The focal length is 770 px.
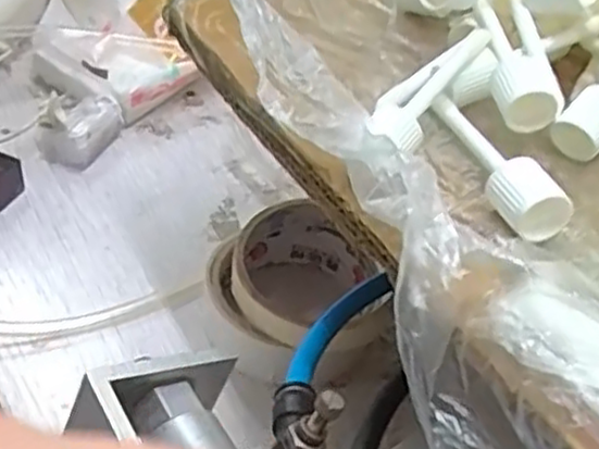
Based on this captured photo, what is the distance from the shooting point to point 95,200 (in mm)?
448

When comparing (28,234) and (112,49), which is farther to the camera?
(112,49)

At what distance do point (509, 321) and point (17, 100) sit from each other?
1.355ft

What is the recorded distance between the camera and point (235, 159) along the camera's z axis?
19.37 inches

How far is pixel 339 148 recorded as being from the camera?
222mm

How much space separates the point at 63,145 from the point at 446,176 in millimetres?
277

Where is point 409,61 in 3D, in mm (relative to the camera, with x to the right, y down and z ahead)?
(44, -65, 311)

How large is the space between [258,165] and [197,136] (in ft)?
0.157

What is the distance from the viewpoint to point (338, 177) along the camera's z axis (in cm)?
25.4

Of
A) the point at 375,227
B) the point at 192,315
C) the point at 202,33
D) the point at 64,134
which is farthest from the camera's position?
the point at 64,134

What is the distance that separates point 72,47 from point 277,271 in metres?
0.206

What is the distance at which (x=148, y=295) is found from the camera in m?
0.399

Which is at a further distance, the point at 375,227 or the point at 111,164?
the point at 111,164

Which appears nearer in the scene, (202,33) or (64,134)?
(202,33)

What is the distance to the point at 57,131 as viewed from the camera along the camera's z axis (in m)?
0.460

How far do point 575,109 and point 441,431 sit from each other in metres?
0.128

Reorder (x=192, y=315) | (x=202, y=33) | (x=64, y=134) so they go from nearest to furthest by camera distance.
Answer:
1. (x=202, y=33)
2. (x=192, y=315)
3. (x=64, y=134)

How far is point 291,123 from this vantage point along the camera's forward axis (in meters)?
0.229

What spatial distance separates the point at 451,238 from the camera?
203 millimetres

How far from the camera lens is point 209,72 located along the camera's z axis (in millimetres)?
313

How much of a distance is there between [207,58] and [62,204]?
0.174 metres

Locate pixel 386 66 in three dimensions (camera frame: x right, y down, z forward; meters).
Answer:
(0.034, -0.062, 0.307)

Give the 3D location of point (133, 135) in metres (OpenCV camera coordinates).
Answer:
(-0.108, -0.058, 0.498)
